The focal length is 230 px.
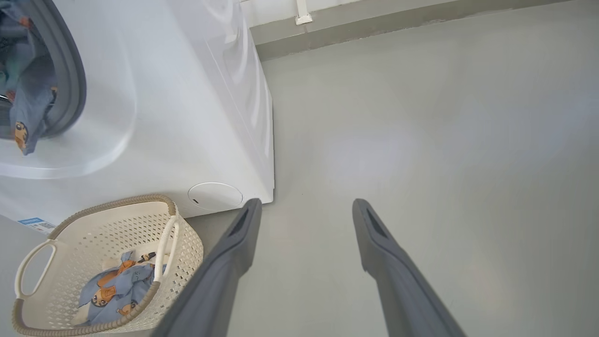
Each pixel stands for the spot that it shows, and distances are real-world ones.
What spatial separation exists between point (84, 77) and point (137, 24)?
0.127 metres

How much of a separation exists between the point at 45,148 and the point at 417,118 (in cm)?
79.3

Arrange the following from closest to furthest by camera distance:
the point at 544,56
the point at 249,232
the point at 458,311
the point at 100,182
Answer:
the point at 249,232, the point at 458,311, the point at 100,182, the point at 544,56

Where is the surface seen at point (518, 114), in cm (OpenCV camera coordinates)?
(54.7, -13.5, 55.4)

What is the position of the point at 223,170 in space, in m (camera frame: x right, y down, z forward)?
(-0.143, 0.003, 0.427)

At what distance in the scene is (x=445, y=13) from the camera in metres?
0.900

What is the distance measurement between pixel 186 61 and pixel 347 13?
36.13 inches

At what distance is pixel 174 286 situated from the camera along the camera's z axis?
363mm

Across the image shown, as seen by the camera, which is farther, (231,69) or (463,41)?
(463,41)

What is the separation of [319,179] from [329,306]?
0.270 meters

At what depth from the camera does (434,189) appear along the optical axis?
479 mm

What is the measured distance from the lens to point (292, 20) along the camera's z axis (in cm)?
99.5

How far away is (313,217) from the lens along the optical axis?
1.633 feet

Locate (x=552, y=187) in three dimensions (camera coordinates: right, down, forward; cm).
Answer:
(49.4, 3.7, 42.6)

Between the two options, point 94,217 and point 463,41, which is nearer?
point 94,217

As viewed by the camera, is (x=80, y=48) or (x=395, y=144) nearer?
(x=80, y=48)

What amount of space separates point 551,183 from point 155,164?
2.464ft

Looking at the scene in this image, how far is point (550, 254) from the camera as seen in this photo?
0.359m

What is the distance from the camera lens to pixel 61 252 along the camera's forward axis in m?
0.434

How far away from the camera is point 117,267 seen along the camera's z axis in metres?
0.497

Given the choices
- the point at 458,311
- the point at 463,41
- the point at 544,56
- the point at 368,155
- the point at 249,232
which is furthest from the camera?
the point at 463,41

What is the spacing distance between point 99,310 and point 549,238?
798 millimetres

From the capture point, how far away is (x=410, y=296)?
58 mm
